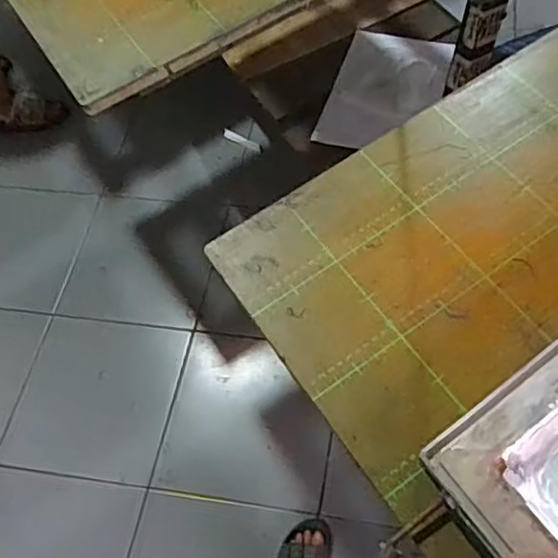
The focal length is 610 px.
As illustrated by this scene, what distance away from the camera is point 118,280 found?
1.974m

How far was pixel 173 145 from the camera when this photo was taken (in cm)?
214.7

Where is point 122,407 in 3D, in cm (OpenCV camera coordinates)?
(-41.8, 34.5, 168.4)

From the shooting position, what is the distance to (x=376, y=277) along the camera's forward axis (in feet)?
1.941

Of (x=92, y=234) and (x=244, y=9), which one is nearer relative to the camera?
(x=244, y=9)

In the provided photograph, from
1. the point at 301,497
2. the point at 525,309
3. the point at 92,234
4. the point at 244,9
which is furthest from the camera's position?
the point at 92,234

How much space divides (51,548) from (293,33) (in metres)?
1.608

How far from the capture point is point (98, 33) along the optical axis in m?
0.850

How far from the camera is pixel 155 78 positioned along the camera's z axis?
2.666 feet

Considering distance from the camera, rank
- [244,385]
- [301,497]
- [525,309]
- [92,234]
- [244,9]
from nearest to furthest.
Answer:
[525,309] → [244,9] → [301,497] → [244,385] → [92,234]

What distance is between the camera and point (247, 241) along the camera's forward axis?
0.642 m

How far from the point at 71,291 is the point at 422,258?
1583mm

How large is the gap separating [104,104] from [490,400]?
60.0 cm

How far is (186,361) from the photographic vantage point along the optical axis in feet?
5.579

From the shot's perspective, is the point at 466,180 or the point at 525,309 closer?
the point at 525,309

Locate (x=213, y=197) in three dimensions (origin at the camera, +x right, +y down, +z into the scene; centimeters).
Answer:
(-21.0, -26.9, 202.5)

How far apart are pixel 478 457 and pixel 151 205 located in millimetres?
1751

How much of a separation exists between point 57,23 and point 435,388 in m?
0.723

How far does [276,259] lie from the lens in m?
0.624

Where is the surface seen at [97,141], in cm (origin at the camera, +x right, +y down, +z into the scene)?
(-62.1, -47.6, 215.5)

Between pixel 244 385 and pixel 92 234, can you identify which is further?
pixel 92 234

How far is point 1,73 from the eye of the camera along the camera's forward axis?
92.73 inches

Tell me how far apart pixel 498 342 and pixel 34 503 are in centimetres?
136.3
